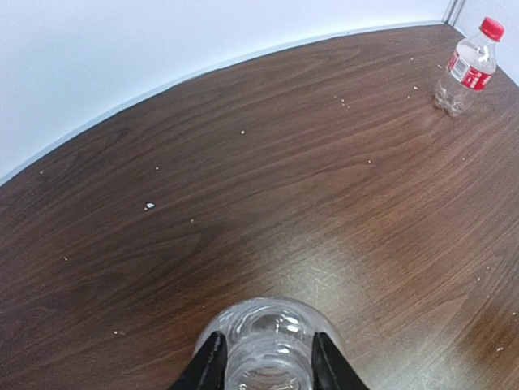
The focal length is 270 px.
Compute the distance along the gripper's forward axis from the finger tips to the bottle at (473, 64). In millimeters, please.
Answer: 237 mm
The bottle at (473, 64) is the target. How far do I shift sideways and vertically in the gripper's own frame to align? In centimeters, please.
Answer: right by 25.8 cm, then up by 14.5 cm
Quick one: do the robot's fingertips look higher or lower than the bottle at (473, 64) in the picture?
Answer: lower
